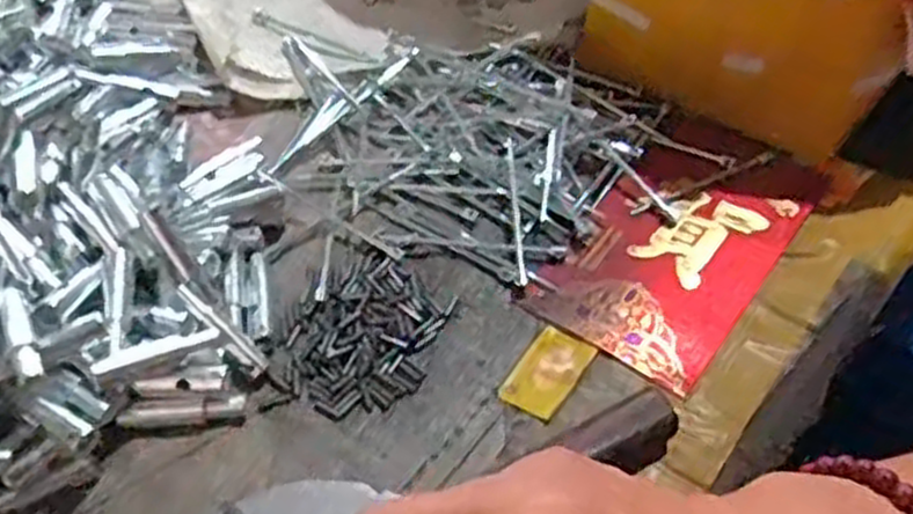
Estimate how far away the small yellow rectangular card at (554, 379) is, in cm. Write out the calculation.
Edges: (573, 337), (521, 410)
Real span ≈ 3.9 cm
Span in the image = √((573 - 521)² + (410 - 337)²) = 90 px
Focal length ≈ 880 px
Depth = focal length × real span / span in the image = 880 × 3.9 / 90 = 38.1 cm
